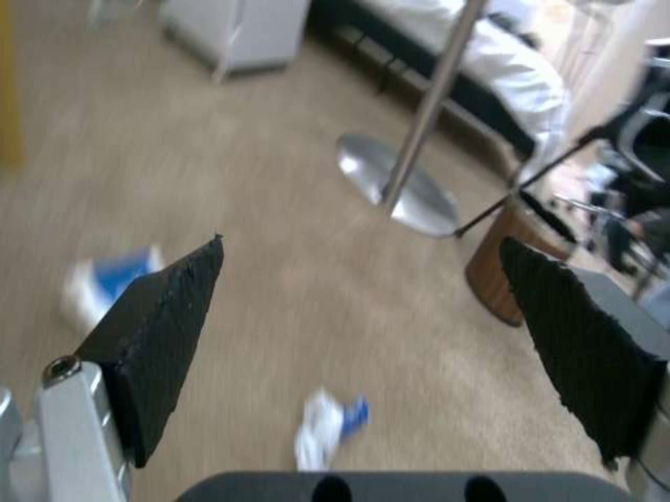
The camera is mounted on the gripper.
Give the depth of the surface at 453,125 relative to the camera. 2.5m.
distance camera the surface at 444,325 0.9m.
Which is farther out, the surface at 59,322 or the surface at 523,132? The surface at 523,132.
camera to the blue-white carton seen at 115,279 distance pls 0.5m.
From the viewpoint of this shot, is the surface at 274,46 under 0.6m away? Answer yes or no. No.
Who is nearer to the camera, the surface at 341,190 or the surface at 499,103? The surface at 341,190.
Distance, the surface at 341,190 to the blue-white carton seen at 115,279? 0.7m.
